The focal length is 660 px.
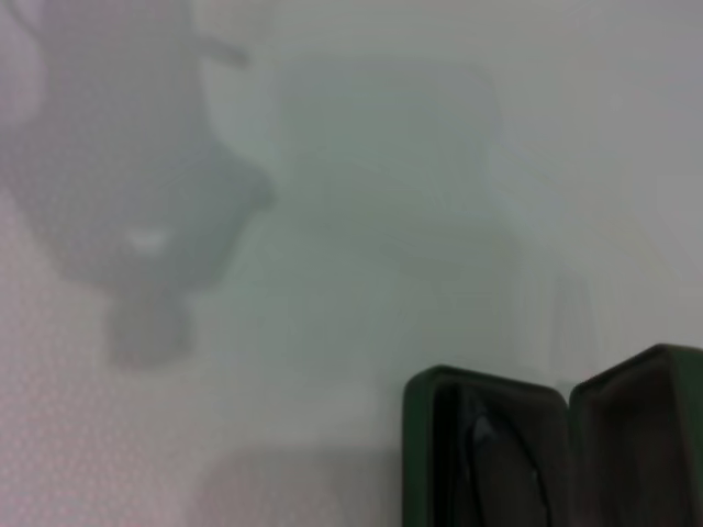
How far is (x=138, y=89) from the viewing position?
0.709 feet

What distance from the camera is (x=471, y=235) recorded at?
270mm

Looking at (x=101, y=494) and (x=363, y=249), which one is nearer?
(x=101, y=494)

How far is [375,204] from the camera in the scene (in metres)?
0.251

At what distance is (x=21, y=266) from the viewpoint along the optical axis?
181mm

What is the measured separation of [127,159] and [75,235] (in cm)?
3.0

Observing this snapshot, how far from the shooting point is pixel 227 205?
21.8 centimetres

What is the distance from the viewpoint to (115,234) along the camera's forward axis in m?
0.196

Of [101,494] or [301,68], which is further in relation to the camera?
[301,68]

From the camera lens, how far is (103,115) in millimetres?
207

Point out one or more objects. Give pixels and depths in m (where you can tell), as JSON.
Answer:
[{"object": "open case", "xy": [422, 461], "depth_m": 0.203}, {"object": "glasses", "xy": [484, 429]}]

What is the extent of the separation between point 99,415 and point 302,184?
10.2cm

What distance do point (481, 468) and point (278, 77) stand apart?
154 millimetres

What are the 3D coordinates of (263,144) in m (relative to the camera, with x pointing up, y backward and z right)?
(0.042, -0.233, -0.034)

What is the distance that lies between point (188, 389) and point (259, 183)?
0.242 feet

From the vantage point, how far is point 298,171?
0.237 m

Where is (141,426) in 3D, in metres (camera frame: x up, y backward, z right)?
(-0.044, -0.181, -0.059)
